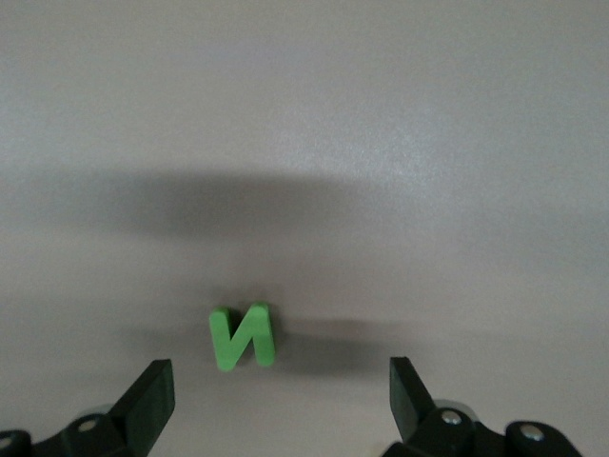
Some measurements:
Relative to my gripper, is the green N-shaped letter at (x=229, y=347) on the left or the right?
left
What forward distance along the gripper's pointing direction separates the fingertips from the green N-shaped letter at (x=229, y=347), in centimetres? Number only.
2.2
